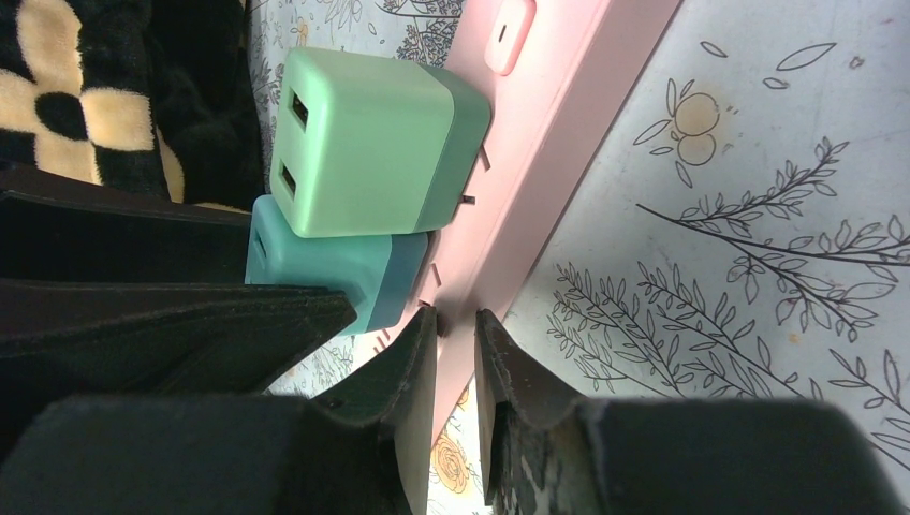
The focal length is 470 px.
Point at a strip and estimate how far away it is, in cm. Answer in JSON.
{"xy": [547, 140], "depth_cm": 10.9}
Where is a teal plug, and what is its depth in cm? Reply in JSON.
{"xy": [343, 268], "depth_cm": 12.7}
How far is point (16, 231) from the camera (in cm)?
10.6
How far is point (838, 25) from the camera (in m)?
0.085
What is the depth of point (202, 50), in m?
0.323
